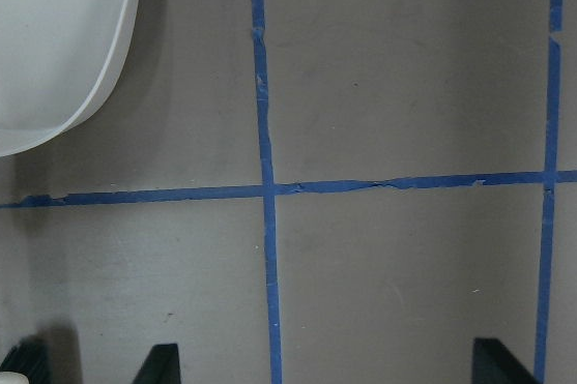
Give me the in-plane correction for aiming the gripper at the white dustpan. Round it.
Answer:
left 21 cm; up 16 cm
How far must you still advance to be level with the white dustpan? Round it.
Answer:
25 cm
